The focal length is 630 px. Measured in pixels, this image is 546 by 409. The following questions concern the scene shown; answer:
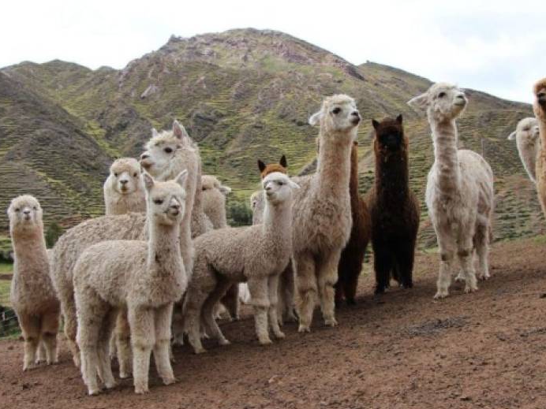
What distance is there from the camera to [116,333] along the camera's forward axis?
746 centimetres

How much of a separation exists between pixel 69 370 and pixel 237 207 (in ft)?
70.0

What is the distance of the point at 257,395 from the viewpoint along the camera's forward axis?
5.72 meters

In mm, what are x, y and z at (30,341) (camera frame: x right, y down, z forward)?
(-3406, 1929, 8936)

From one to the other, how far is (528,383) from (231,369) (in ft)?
10.9

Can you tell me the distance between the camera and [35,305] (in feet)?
29.1

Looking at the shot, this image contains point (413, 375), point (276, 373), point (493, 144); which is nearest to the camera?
point (413, 375)

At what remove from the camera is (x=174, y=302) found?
6.67 m

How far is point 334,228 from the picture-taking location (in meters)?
8.19

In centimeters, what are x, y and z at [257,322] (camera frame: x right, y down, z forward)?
(-19, 146, 774)

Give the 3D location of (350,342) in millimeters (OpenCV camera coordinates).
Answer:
(873, 1551, 7000)

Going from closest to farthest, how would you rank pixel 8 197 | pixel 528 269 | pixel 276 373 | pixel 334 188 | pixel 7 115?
pixel 276 373, pixel 334 188, pixel 528 269, pixel 8 197, pixel 7 115

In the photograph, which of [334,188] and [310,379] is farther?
[334,188]

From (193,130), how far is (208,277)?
238 ft

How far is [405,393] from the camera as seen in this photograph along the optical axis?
4905 millimetres

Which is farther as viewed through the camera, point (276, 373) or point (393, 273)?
point (393, 273)

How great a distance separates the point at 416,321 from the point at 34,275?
5.31m

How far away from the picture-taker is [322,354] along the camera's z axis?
22.0 ft

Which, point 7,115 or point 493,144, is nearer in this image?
point 493,144

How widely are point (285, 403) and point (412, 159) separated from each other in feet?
90.4

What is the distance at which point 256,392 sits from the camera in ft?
19.2

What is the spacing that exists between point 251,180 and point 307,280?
5088 centimetres

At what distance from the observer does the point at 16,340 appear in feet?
41.1
